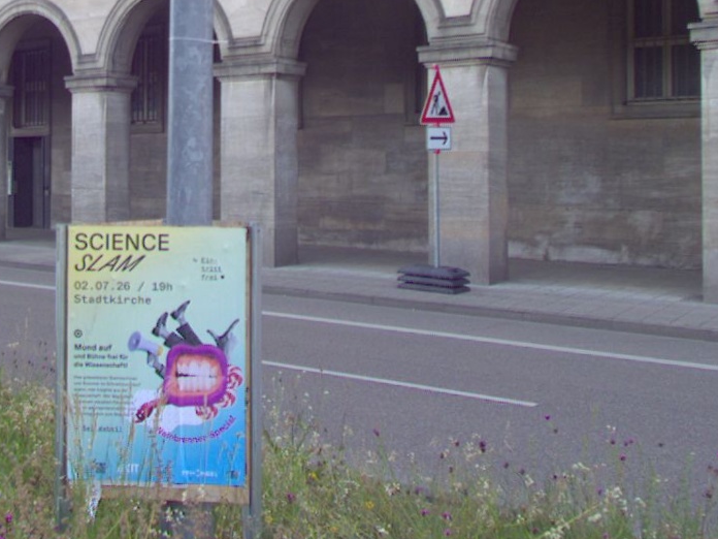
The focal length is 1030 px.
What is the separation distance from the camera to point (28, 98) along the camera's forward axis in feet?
80.5

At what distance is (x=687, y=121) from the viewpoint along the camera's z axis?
56.3 ft

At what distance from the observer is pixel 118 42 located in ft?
60.6

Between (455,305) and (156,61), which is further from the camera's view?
(156,61)

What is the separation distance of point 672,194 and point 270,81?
6421 millimetres

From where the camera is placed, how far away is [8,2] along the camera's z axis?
64.6 ft

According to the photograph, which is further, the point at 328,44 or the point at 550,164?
the point at 328,44

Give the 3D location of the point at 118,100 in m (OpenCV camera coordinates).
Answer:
(-4.48, -3.04, 18.81)

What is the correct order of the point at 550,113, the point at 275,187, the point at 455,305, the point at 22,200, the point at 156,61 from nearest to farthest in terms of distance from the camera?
the point at 455,305
the point at 275,187
the point at 550,113
the point at 156,61
the point at 22,200

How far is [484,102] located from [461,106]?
32cm

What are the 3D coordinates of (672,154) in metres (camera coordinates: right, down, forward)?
(4.72, -1.79, 17.29)

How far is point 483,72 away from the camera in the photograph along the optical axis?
49.0 ft

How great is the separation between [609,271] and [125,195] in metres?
8.44

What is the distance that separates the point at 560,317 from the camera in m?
12.9

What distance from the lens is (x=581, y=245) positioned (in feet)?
59.2

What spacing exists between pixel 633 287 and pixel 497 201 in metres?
2.07

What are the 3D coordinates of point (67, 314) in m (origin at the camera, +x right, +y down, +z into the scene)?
(-3.34, 0.54, 11.64)

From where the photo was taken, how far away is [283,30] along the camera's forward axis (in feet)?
54.5

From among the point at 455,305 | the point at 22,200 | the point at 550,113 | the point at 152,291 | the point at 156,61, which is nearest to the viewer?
the point at 455,305

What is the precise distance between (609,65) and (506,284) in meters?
4.45

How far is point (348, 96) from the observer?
19961mm

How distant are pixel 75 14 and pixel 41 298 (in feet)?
25.1
